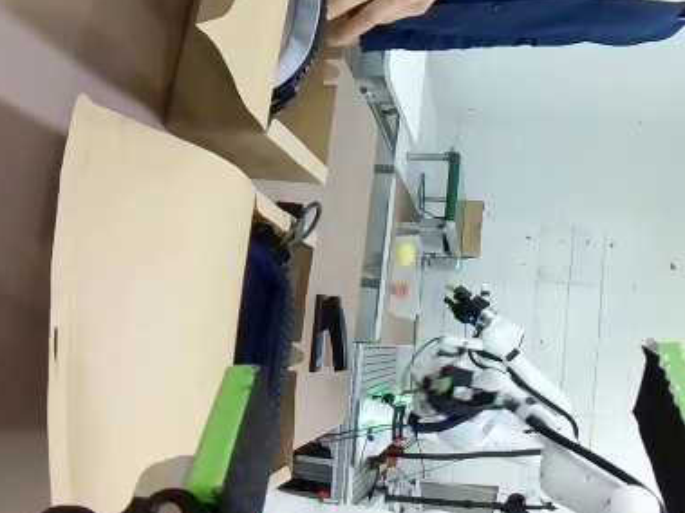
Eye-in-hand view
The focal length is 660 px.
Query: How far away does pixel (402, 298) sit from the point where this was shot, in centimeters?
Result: 241.7 cm
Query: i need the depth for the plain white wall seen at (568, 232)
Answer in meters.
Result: 3.746 m
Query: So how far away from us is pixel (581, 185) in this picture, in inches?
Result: 148.3 in
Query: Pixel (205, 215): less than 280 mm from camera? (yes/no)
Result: no
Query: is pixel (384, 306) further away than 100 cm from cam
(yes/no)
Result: yes
